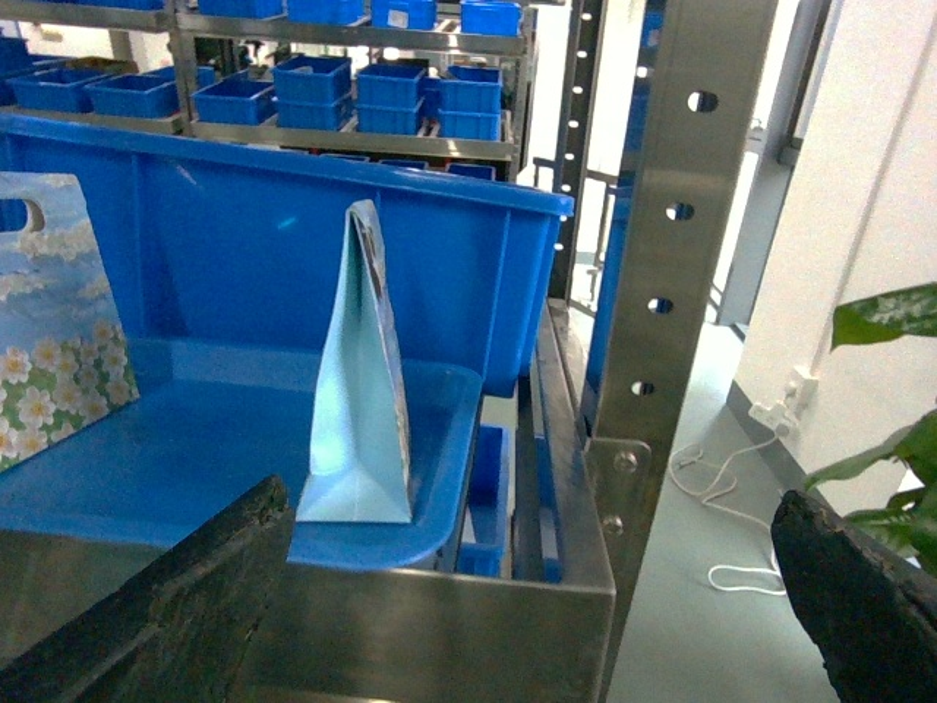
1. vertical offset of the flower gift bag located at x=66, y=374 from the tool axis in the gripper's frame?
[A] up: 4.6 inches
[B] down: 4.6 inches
[B] down: 4.6 inches
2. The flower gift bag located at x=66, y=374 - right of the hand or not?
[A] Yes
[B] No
[B] No
